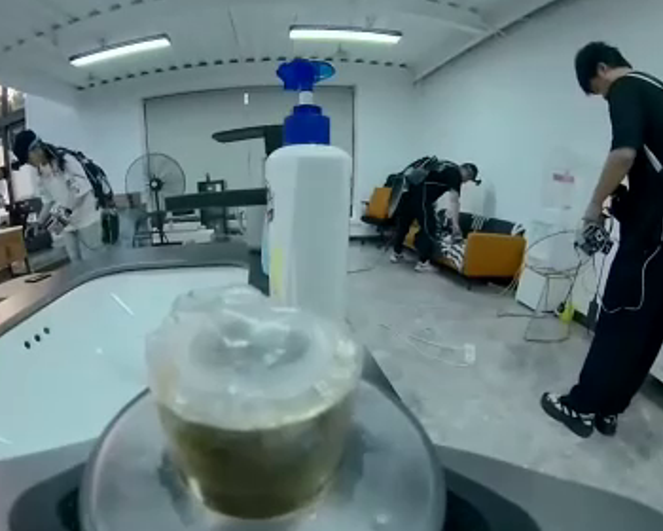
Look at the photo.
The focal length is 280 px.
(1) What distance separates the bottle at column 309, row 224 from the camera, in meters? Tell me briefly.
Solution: The bottle at column 309, row 224 appears at a camera distance of 0.16 m.
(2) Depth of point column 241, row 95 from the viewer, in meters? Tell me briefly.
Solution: The distance between the lens and point column 241, row 95 is 4.29 m.
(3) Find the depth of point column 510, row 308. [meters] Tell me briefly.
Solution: Relative to the camera, point column 510, row 308 sits at a depth of 2.43 m.
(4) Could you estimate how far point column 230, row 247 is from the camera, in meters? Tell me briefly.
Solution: The depth of point column 230, row 247 is 0.61 m.
